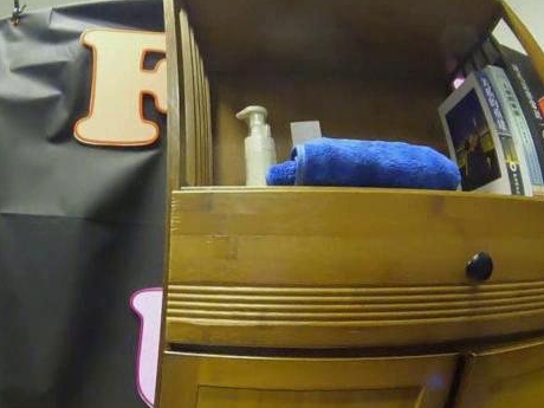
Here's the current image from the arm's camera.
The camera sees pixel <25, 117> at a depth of 591 mm.
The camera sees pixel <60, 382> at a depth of 512 mm.
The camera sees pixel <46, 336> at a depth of 509 mm.
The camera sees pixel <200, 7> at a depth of 555 mm.
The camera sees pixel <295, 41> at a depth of 664 mm.
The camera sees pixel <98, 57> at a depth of 707 mm.
